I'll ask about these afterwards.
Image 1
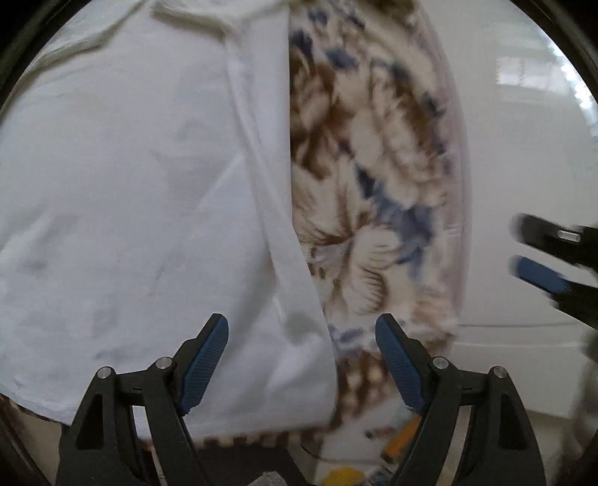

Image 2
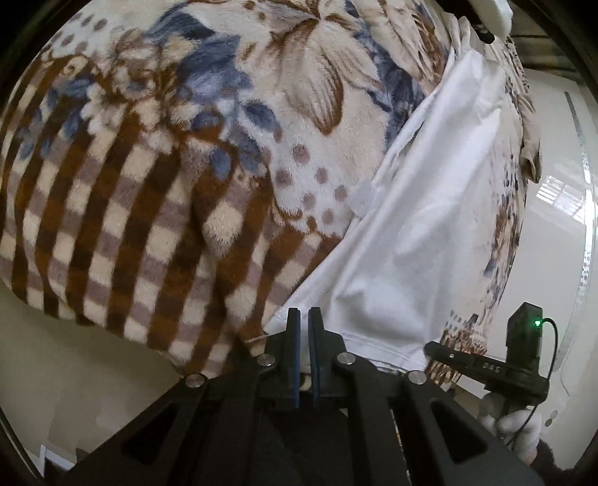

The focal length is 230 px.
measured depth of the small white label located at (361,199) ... 141 millimeters
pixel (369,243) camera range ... 148 millimeters
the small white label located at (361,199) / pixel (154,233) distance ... 123 millimeters
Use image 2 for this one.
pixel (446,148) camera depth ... 168 millimeters
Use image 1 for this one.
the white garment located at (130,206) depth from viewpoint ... 230 millimeters
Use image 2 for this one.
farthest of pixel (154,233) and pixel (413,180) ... pixel (413,180)
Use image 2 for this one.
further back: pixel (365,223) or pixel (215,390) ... pixel (365,223)
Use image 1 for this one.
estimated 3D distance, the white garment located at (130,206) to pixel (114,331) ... 178 millimeters
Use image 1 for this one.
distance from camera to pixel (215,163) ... 273 millimeters
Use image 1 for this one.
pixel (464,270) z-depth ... 371 millimeters
